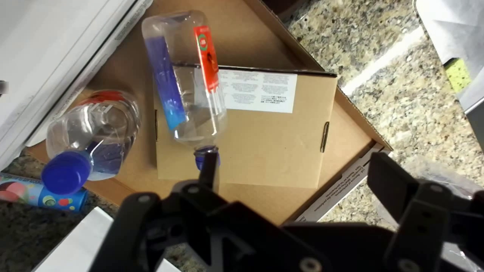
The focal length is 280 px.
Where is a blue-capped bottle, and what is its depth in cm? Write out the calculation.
Location: (91, 135)
Edge pixels: (67, 112), (114, 176)
Size in the image = sqrt((114 - 67)^2 + (176 - 112)^2) = 79 px
Real size ≈ 7.7 cm
Depth = focal length * real size / size in the image = 280 * 7.7 / 79 = 27.3 cm
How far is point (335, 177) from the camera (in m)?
0.482
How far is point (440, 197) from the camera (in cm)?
11.1
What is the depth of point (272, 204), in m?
0.481
